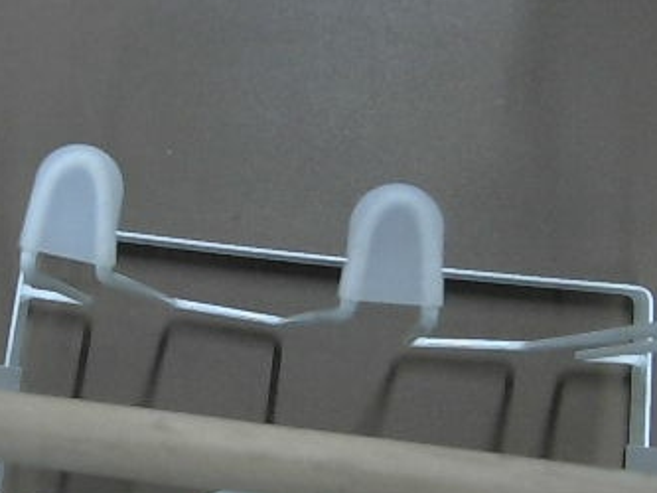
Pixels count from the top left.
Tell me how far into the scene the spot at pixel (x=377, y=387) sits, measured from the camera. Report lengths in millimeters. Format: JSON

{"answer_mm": 341}

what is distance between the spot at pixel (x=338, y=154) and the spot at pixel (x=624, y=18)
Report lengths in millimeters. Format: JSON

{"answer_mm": 123}

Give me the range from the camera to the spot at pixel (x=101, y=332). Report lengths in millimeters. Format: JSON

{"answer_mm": 337}

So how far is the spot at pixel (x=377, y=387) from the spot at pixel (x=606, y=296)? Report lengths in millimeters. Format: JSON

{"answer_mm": 91}

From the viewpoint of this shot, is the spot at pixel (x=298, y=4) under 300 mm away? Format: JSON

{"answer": false}

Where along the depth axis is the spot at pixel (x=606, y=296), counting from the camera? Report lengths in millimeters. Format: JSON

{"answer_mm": 352}

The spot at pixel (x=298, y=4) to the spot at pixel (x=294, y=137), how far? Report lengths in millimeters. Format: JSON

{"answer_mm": 54}

